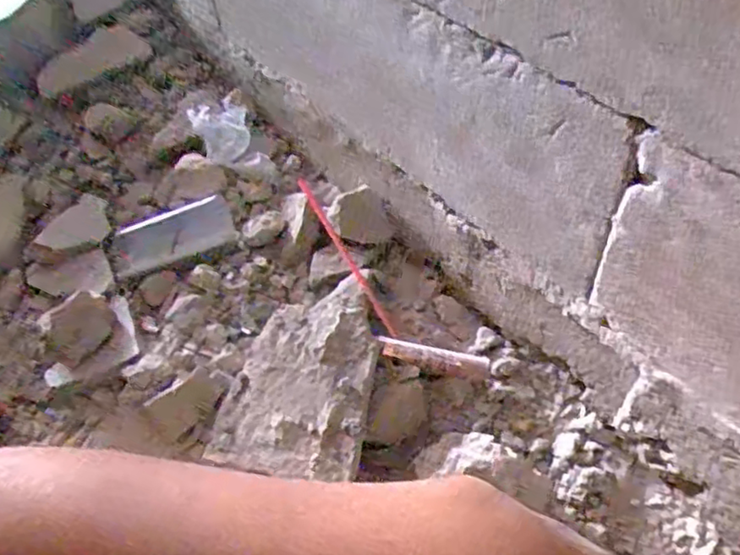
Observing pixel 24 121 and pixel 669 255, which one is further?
pixel 24 121

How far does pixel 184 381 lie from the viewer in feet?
2.292

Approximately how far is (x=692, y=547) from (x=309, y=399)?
37.8cm

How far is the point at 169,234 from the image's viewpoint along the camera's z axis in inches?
32.85

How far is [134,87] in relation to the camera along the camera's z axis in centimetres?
90.6

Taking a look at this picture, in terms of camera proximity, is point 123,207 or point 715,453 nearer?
point 715,453

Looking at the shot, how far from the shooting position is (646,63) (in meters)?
0.394

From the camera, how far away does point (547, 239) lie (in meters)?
0.575

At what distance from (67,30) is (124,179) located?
0.190m

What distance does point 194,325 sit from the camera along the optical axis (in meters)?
0.744

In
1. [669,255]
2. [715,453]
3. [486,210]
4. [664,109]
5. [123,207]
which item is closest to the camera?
[664,109]

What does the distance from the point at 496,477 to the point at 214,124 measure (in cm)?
56.3

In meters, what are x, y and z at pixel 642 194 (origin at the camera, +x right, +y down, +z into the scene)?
(0.186, -0.057, 0.450)

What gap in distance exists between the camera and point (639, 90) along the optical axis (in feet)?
1.337

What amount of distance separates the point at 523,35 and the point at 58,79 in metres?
0.572

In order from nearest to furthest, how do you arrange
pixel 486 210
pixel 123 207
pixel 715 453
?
pixel 715 453, pixel 486 210, pixel 123 207

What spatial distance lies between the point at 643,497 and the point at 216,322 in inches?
18.75

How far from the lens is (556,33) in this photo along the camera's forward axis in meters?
0.431

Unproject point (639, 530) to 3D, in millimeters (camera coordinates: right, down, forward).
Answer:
(252, 236, 617)

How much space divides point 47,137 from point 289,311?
33.2 centimetres

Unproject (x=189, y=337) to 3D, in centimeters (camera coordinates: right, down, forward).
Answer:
(-20.2, 6.7, 73.7)

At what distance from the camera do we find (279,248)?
2.661 ft
